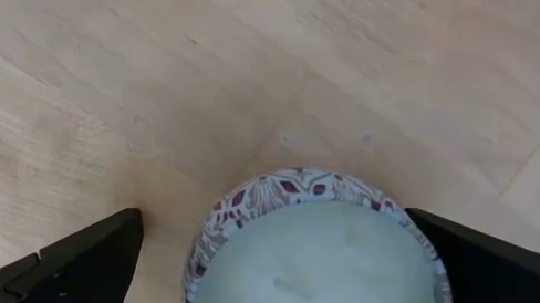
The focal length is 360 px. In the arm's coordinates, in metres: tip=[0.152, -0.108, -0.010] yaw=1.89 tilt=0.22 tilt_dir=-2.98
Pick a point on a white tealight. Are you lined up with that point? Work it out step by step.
White tealight: at (317, 285)
Where the gripper would land: (269, 222)
Offset right in the image ≈ 0.007 m
Offset up in the image ≈ -0.007 m
Image right, in the arm's axes = (cos(yaw), sin(yaw)) = (cos(1.89), sin(1.89)) = (-0.314, 0.949)
Image up, in the arm's axes = (-sin(yaw), cos(yaw)) = (-0.949, -0.314)
Move = offset right · image right + offset up · image up = 0.007 · (-0.314, 0.949) + (-0.007) · (-0.949, -0.314) = (0.004, 0.009) m
New position = tip + move = (0.152, -0.108) + (0.004, 0.009) = (0.156, -0.099) m
Distance to move = √(0.004² + 0.009²) = 0.010 m
Lined up (within 0.02 m)? 0.010 < 0.02, so yes
